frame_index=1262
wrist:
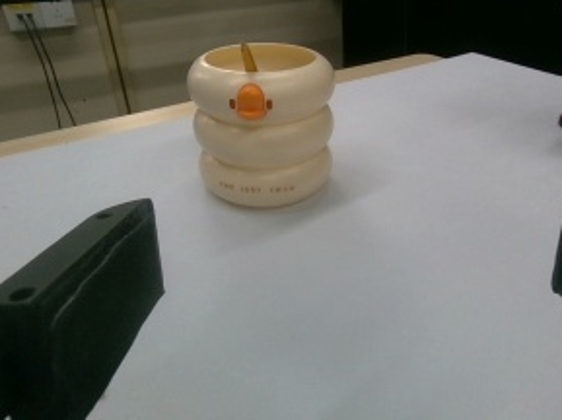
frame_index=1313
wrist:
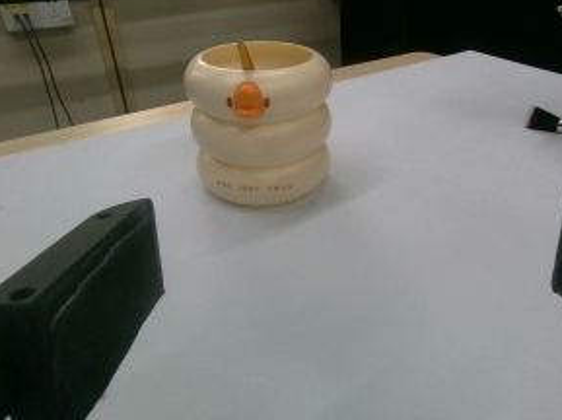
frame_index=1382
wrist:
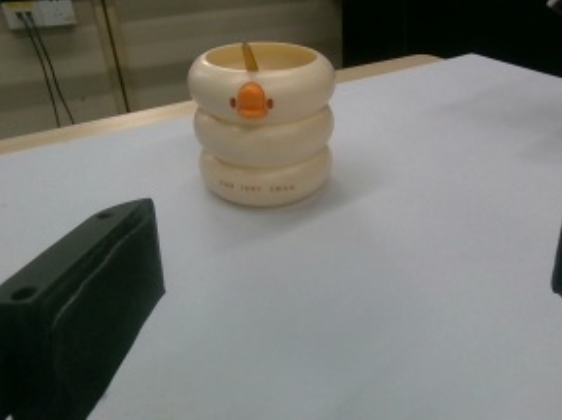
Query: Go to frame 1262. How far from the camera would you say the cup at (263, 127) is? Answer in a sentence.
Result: The depth is 272mm.
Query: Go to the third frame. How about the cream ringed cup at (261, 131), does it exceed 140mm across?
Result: no
